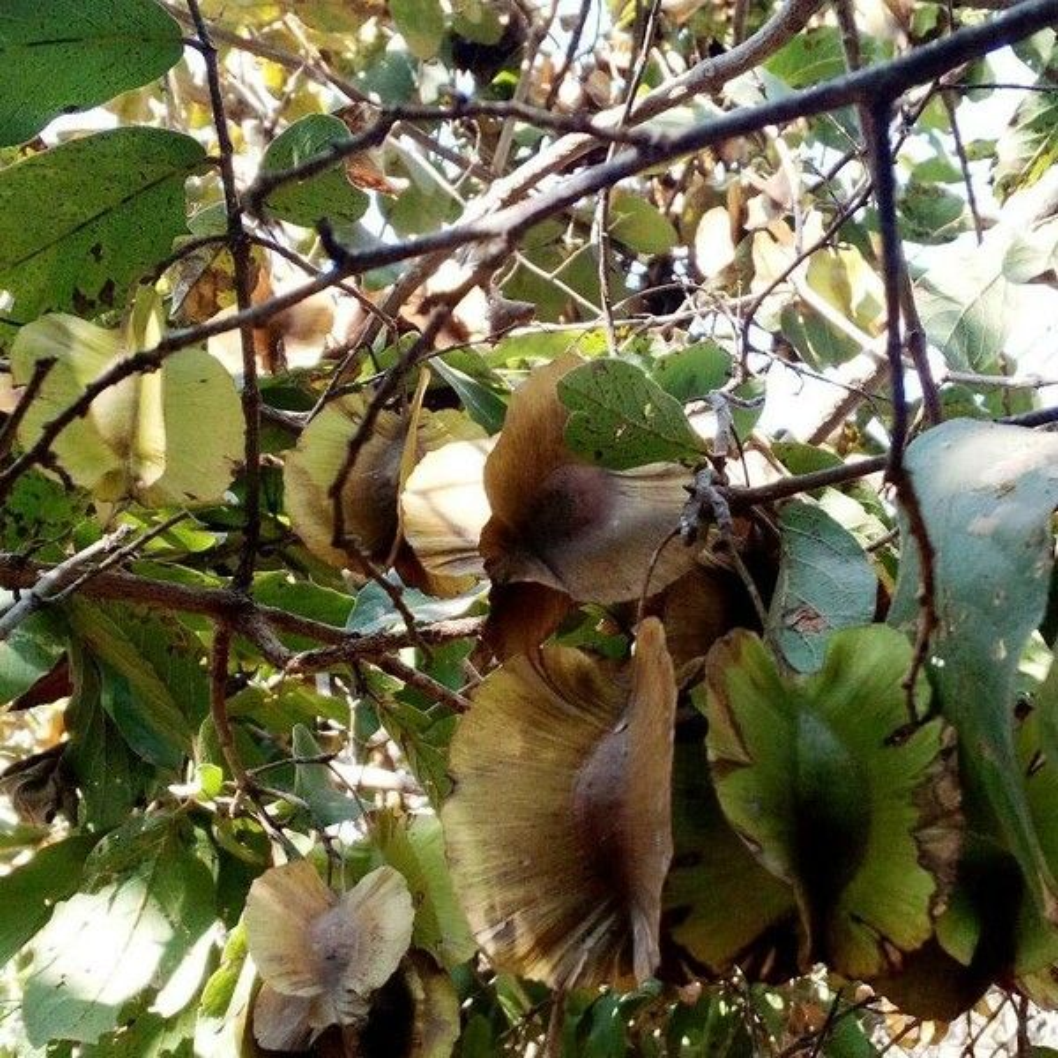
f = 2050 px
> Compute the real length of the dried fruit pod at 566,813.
about 52 millimeters
